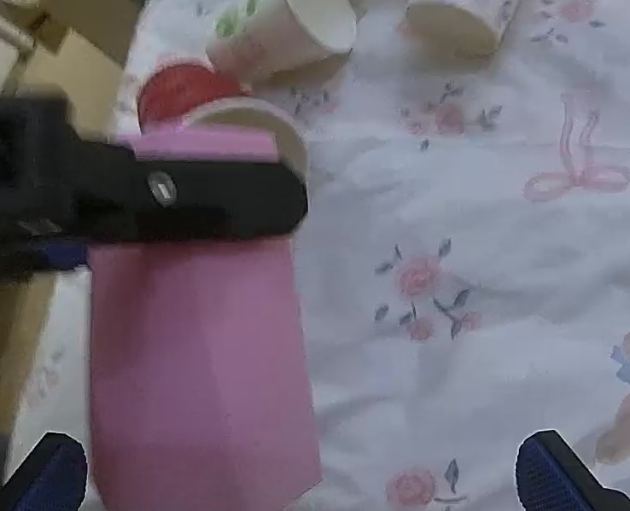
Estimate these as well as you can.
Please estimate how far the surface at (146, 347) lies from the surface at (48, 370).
approx. 251 mm
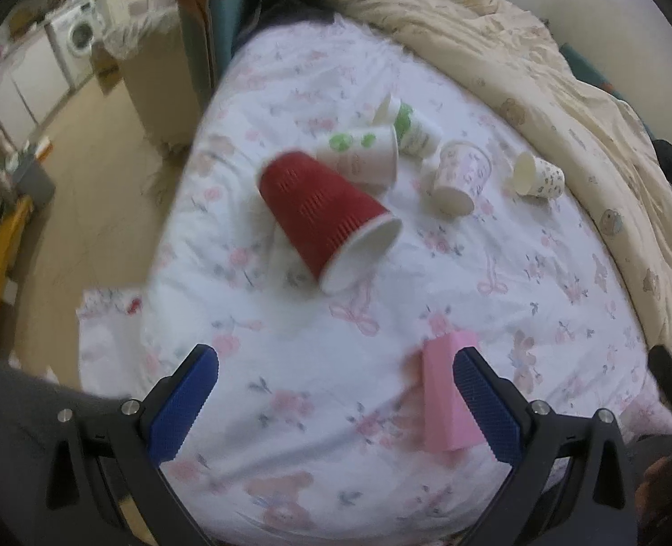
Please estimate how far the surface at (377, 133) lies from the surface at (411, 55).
approx. 452 mm
